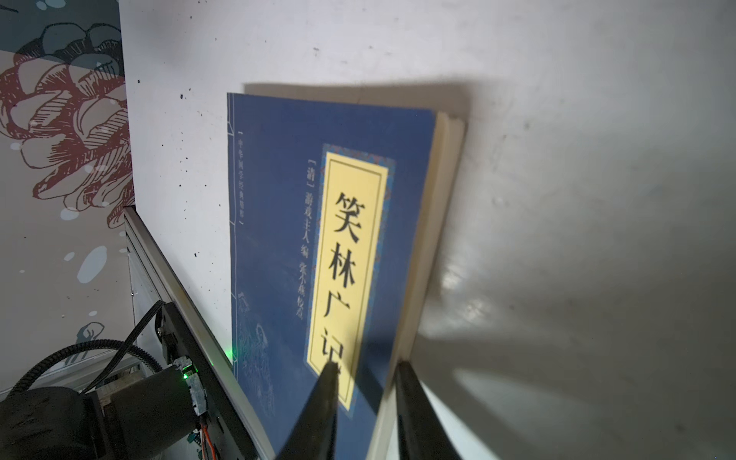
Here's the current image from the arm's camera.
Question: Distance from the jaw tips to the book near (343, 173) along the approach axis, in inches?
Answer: 1.0

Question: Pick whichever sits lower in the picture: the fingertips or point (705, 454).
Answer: point (705, 454)

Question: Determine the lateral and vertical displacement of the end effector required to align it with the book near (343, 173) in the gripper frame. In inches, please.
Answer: left by 0.3; up by 2.5

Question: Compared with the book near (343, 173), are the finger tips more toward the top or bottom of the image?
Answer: bottom

